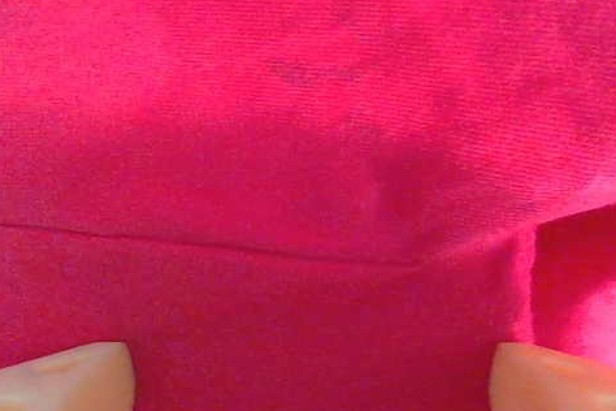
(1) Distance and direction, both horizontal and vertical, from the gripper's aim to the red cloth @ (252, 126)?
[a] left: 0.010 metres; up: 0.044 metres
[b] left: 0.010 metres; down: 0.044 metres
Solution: [a] left: 0.010 metres; up: 0.044 metres
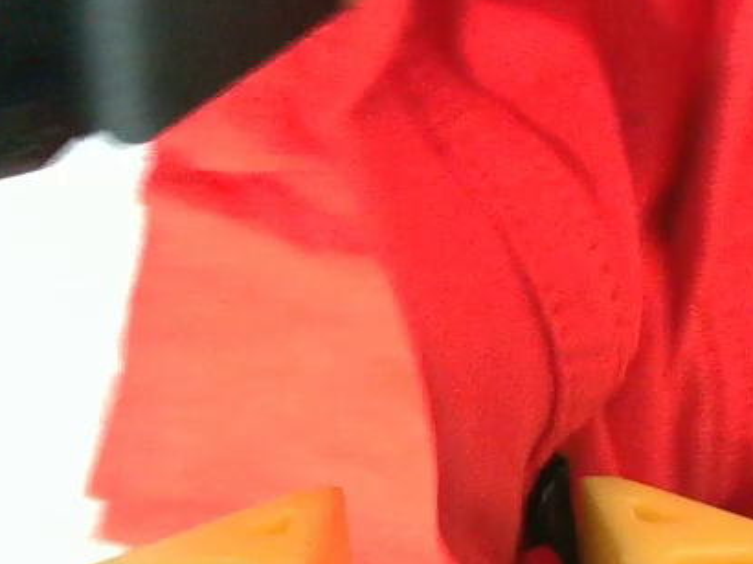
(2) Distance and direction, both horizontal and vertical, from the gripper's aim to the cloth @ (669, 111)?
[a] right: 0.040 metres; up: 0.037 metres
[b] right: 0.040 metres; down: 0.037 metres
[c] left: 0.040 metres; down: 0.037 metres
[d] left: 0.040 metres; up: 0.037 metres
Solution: [a] right: 0.040 metres; up: 0.037 metres
